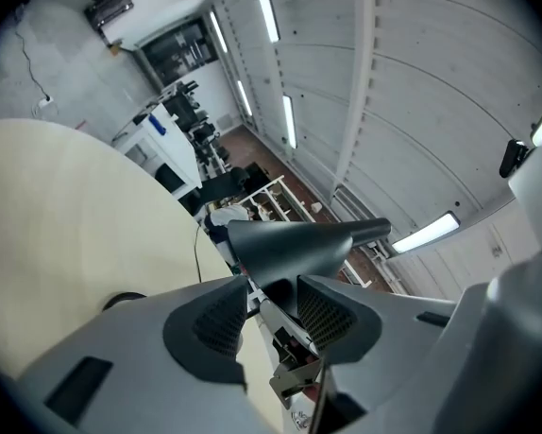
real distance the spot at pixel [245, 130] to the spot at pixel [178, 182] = 5.12m
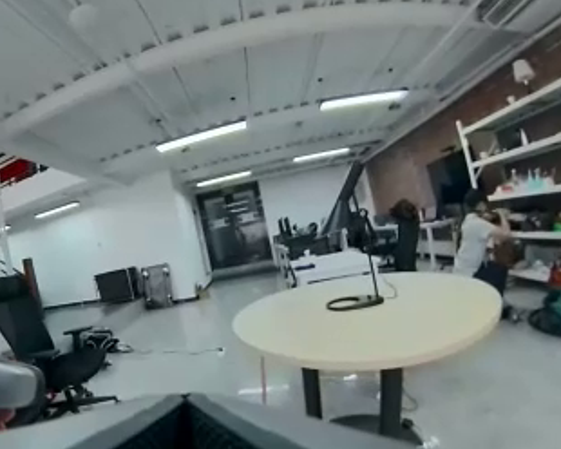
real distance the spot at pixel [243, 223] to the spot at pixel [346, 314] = 4.53m
